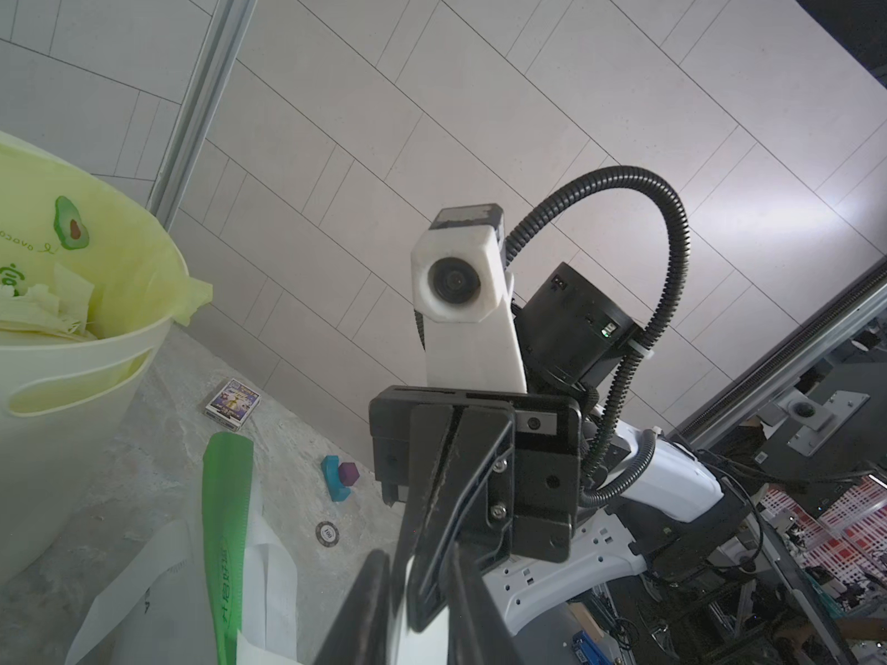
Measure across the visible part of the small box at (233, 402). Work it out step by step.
Real span ≈ 8.0 cm
Opposite edges: (219, 422), (246, 385)
Span in the image = √((246 − 219)² + (422 − 385)²) = 46 px
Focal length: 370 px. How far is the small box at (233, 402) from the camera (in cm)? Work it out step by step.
Depth = focal length × real span ÷ span in the image = 370 × 8.0 ÷ 46 = 64.3 cm
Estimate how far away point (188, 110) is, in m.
0.606
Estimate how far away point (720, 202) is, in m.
0.569
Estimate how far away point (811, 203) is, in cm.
55.2
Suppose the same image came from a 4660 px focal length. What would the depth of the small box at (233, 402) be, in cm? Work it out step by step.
Depth = focal length × real span ÷ span in the image = 4660 × 8.0 ÷ 46 = 810.4 cm
